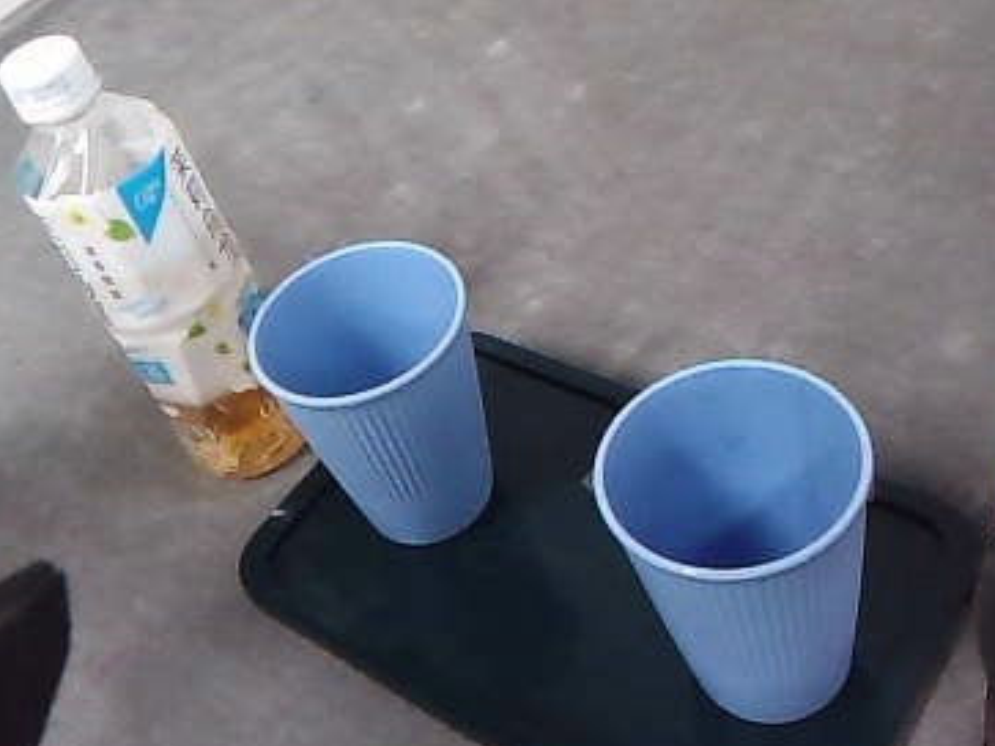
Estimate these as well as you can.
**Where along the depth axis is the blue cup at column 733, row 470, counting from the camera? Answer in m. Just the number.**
0.406

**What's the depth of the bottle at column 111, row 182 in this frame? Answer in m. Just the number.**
0.430

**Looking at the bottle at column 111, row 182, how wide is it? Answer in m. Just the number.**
0.055

